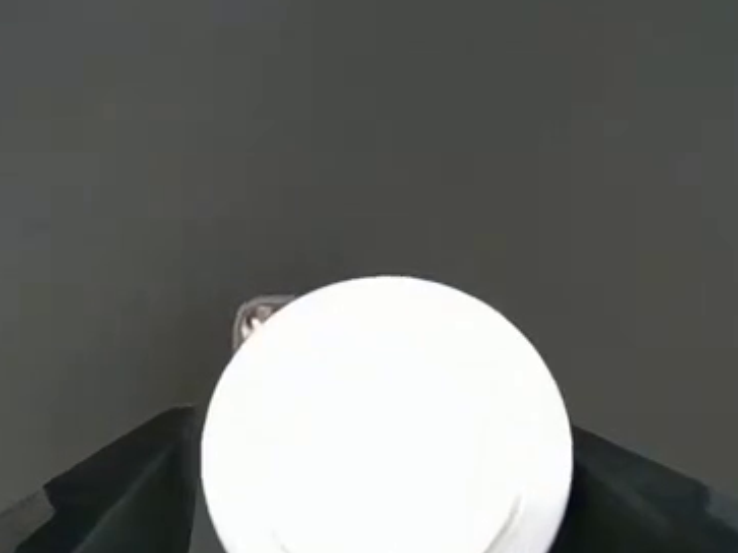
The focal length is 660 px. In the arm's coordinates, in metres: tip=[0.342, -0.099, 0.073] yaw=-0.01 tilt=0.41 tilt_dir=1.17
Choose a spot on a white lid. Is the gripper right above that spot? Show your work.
White lid: at (389, 436)
Where the gripper would land: (344, 445)
Gap right in the picture: about -0.002 m
Gap up in the picture: about 0.005 m
Picture right, in the arm's axes = (cos(yaw), sin(yaw)) = (cos(-0.01), sin(-0.01)) = (1.000, -0.010)
Picture up, in the arm's axes = (-sin(yaw), cos(yaw)) = (0.010, 1.000)
Move = gap right * picture right + gap up * picture up = -0.002 * (1.000, -0.010) + 0.005 * (0.010, 1.000) = (-0.002, 0.005) m
New position = tip + move = (0.342, -0.099) + (-0.002, 0.005) = (0.340, -0.094) m
Distance to move = sqrt((-0.002)^2 + 0.005^2) = 0.005 m
Lined up (within 0.02 m)? 0.005 < 0.02, so yes
